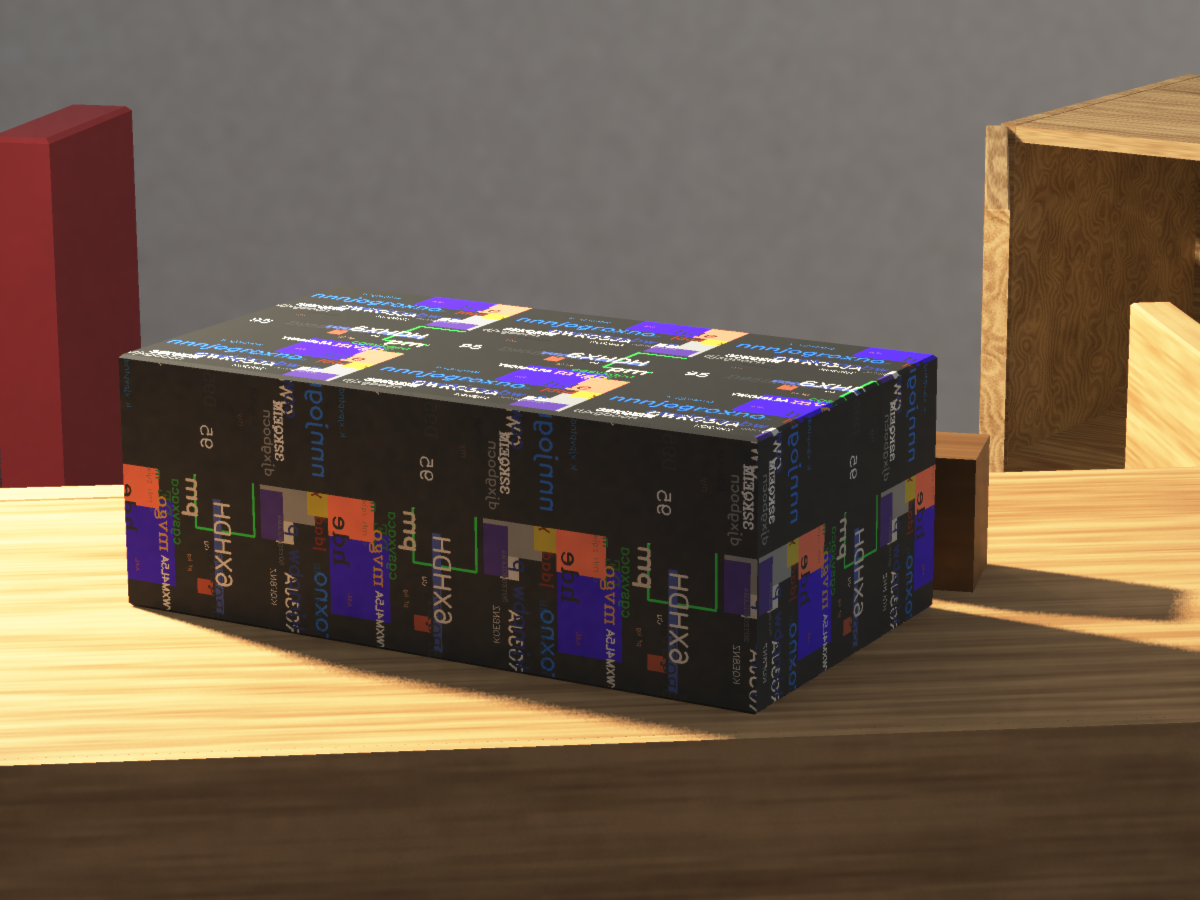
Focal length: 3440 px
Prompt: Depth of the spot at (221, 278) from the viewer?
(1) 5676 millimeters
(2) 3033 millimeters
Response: 1

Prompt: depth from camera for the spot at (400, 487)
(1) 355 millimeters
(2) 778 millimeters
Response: 2

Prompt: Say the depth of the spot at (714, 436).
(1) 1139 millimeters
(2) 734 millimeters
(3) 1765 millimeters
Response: 2

